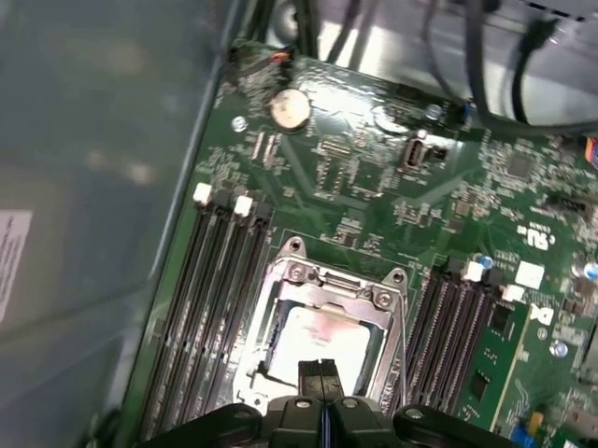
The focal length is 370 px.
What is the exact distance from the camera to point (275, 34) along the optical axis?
0.685 feet

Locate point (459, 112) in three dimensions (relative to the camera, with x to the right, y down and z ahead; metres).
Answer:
(0.081, -0.058, 0.184)

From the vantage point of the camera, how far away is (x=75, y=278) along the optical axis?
0.12 meters

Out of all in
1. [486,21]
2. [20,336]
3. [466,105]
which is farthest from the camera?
[486,21]

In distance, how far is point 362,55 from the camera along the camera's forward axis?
0.678 feet

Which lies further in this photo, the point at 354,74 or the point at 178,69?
the point at 354,74

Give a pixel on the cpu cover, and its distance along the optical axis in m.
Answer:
(329, 280), 0.188 m

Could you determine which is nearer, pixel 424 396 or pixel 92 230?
pixel 92 230

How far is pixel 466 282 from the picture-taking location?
0.597ft

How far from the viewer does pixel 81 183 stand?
0.355 feet

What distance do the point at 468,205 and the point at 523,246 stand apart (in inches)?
1.45

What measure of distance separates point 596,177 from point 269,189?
171 mm

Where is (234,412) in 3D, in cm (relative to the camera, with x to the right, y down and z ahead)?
(-1.7, 5.1, 10.3)

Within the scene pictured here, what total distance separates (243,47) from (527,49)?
0.502 feet

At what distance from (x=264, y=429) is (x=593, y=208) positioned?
0.650 feet

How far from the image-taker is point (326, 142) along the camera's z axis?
0.19m

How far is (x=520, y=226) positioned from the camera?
0.631 feet

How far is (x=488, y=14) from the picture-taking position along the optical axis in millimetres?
204
